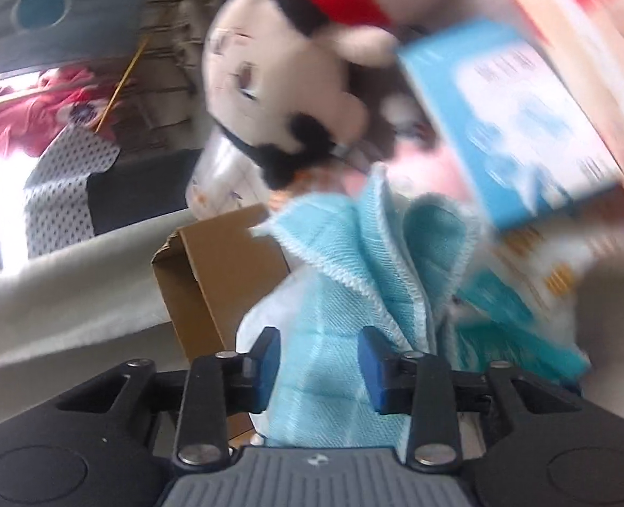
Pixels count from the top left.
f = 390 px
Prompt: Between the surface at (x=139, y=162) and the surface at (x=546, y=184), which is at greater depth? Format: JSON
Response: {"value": "surface at (x=139, y=162)"}

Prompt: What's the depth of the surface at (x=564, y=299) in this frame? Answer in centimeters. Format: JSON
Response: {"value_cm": 16.7}

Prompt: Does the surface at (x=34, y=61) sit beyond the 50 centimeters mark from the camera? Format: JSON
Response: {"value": true}

